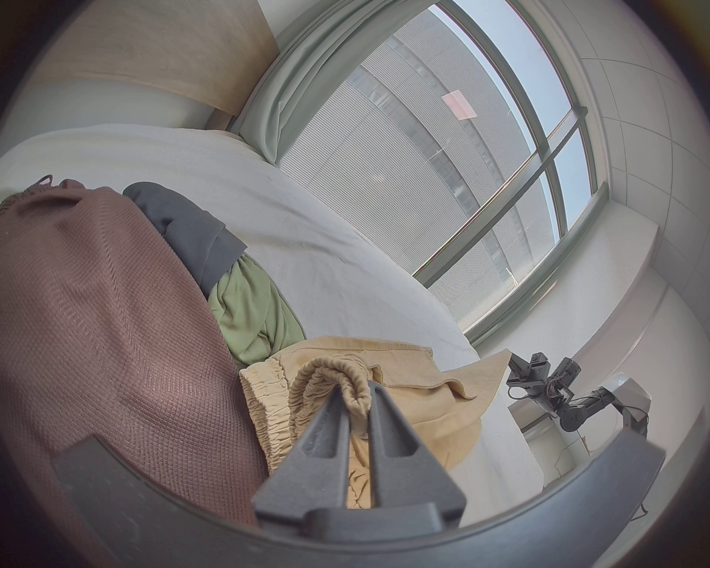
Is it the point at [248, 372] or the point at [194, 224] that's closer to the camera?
the point at [248, 372]

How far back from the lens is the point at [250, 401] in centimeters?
11.5 cm

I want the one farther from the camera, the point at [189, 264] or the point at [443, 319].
the point at [443, 319]

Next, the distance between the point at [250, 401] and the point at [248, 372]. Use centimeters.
2.2 cm

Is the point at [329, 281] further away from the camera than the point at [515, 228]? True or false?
false

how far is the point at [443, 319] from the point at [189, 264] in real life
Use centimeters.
114.1 cm

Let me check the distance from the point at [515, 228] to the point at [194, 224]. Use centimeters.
196.2 cm

